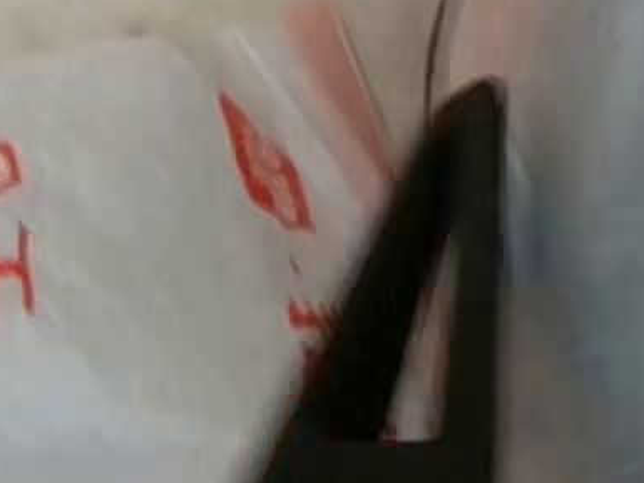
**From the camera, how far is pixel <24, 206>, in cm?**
About 25.0 centimetres.

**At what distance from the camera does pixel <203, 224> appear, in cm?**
About 27.1 centimetres.

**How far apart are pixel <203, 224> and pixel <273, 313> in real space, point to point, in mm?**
About 26 millimetres.

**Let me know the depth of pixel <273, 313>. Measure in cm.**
About 27.2 centimetres.

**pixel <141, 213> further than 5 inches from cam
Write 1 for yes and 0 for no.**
1

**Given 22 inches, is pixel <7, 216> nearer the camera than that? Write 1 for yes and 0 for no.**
1

